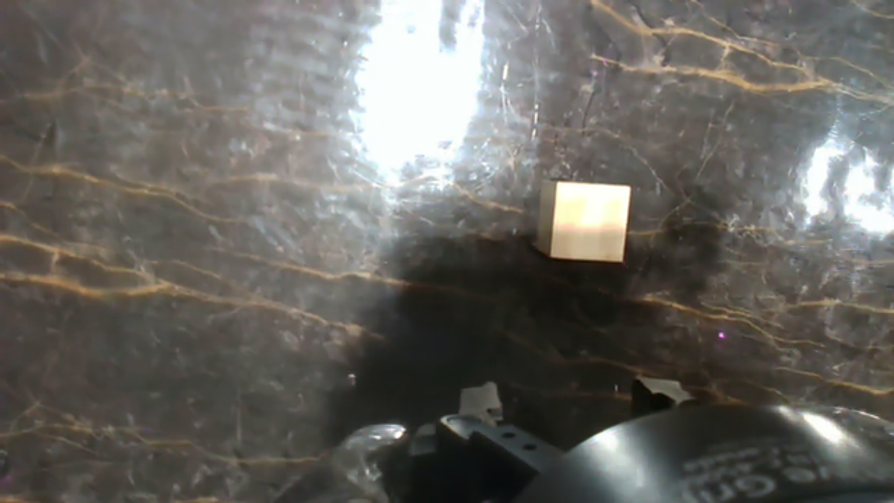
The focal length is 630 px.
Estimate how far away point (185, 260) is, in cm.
26.9
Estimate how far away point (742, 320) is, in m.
0.29
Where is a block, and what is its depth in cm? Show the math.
Pixel: (583, 221)
Endpoints: (538, 218), (628, 225)
Size in pixels = √((628 - 538)² + (225 - 218)²) = 90 px
Real size ≈ 3.6 cm
Depth = focal length × real size / size in pixels = 630 × 3.6 / 90 = 25.2 cm
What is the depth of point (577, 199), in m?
0.24
